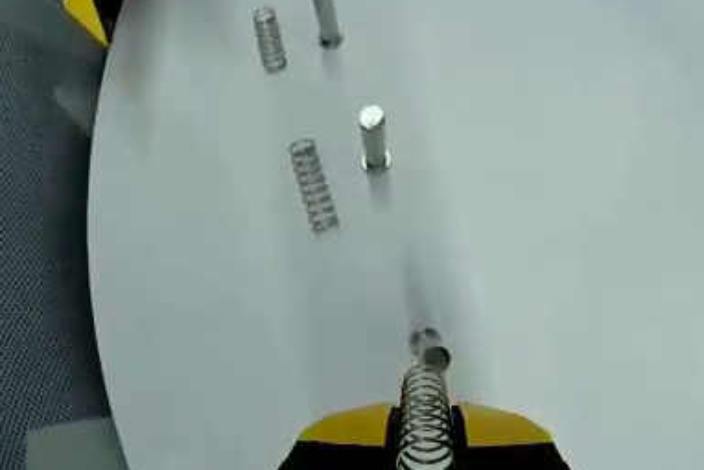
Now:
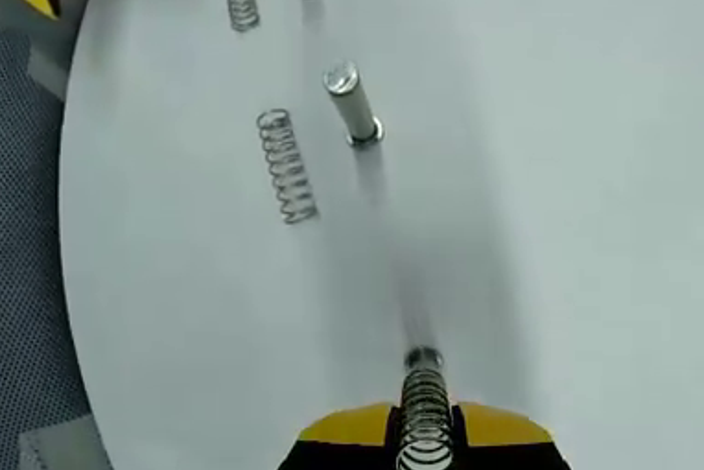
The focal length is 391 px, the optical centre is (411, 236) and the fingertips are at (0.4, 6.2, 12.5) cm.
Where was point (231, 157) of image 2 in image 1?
[256, 181]
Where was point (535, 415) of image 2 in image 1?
[530, 416]
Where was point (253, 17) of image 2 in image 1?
[280, 61]
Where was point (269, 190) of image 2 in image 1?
[298, 204]
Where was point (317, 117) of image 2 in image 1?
[339, 147]
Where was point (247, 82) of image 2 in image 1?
[275, 117]
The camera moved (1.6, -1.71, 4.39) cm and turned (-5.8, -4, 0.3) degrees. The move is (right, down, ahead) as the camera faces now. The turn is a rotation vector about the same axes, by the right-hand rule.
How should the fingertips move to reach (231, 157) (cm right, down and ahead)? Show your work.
In image 1: (256, 181)
Lens distortion: too large to triangulate
Depth ≈ 17.2 cm
Right of the camera ≈ -8.7 cm
Down from the camera ≈ -3.8 cm
Offset = (right, down, depth) - fingertips = (-8.7, -3.8, 17.2) - (0.4, 6.2, 12.5) = (-9.1, -10.0, 4.7) cm
Between the fingers? no
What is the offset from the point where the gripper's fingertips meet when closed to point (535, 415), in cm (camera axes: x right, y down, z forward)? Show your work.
In image 1: (530, 416)
Lens distortion: too large to triangulate
Depth ≈ 16.0 cm
Right of the camera ≈ 5.7 cm
Down from the camera ≈ 8.2 cm
Offset = (right, down, depth) - fingertips = (5.7, 8.2, 16.0) - (0.4, 6.2, 12.5) = (5.3, 2.0, 3.5) cm
Between the fingers? no
